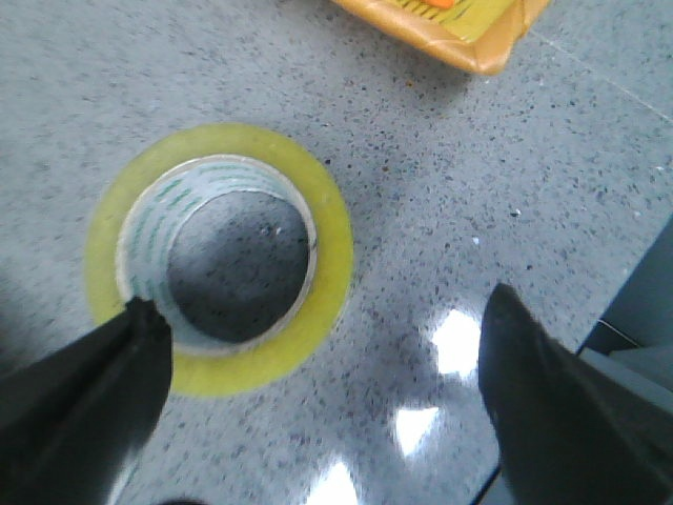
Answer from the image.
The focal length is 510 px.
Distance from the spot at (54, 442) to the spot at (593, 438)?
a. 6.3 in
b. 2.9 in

b

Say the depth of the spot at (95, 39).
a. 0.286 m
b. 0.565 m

a

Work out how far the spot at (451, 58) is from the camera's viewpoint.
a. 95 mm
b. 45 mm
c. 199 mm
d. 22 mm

c

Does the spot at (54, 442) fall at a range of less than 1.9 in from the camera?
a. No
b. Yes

a

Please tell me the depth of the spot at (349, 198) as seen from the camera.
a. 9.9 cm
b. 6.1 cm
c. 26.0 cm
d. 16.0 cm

c

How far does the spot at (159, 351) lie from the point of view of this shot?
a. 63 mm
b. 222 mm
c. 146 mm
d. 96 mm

d

